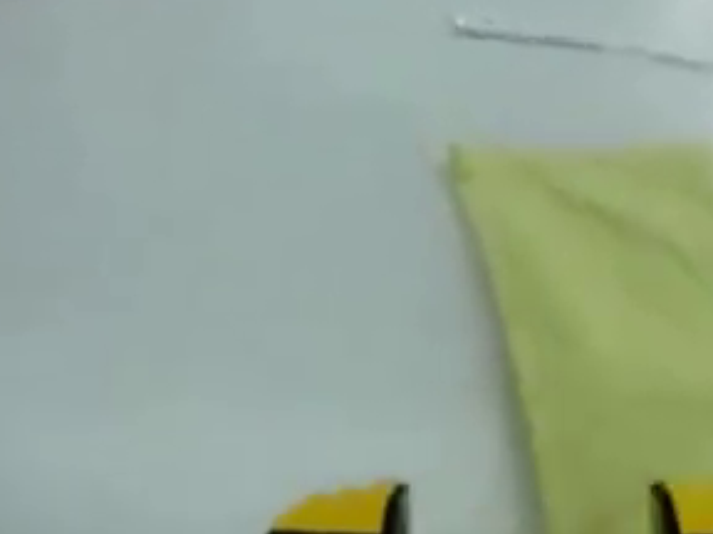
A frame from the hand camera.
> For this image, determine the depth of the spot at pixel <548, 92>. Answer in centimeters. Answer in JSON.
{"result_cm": 32.5}
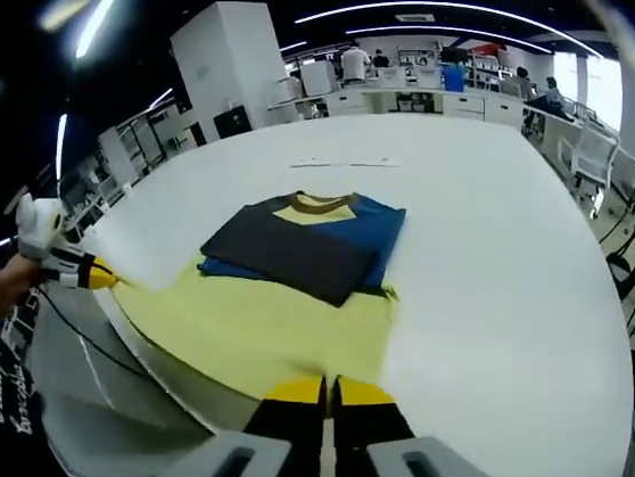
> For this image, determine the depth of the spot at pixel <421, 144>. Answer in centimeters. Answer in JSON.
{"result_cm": 60.1}
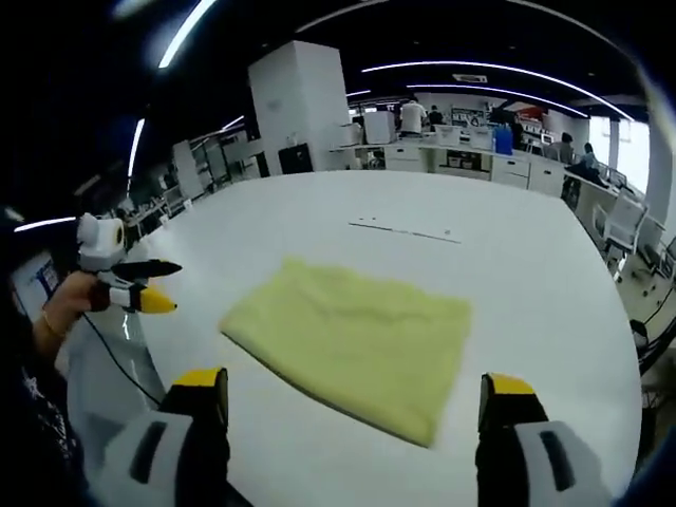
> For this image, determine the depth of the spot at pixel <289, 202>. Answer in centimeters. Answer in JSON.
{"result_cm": 84.8}
